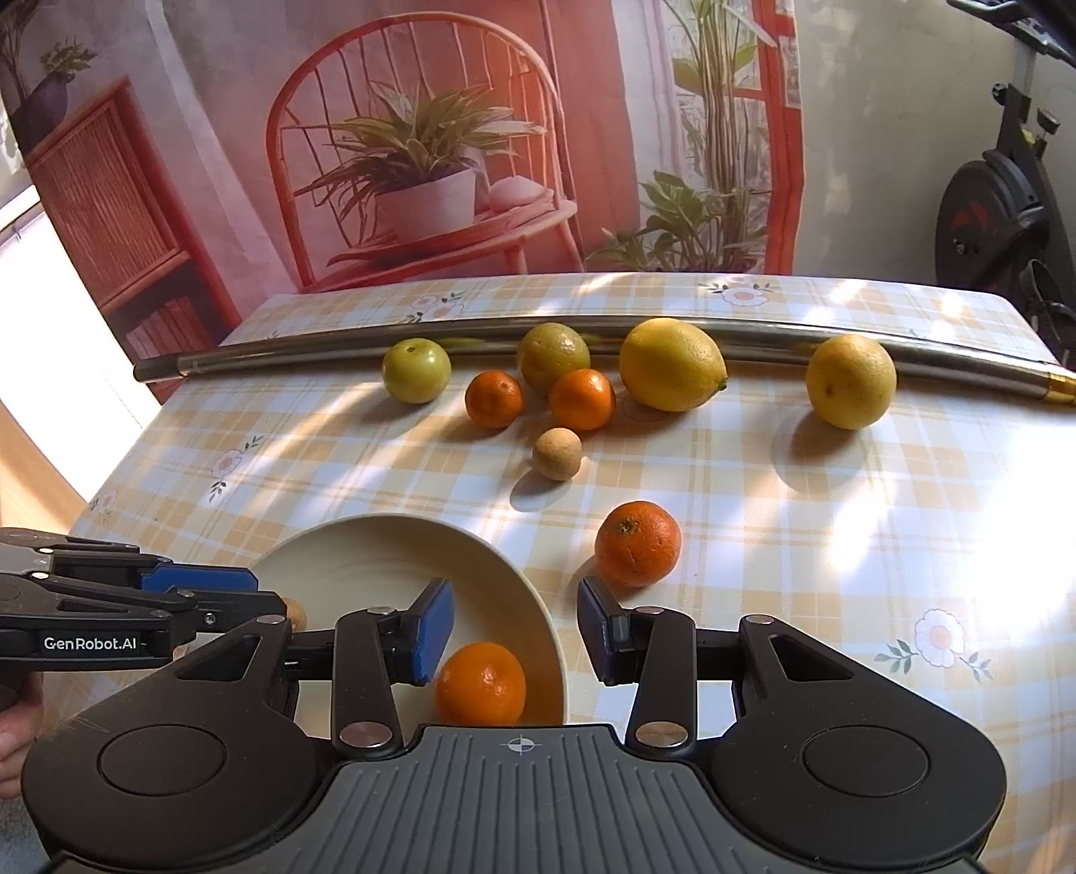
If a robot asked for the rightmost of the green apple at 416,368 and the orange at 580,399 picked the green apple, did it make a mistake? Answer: yes
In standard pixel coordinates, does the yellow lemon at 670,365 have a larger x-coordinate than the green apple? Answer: yes
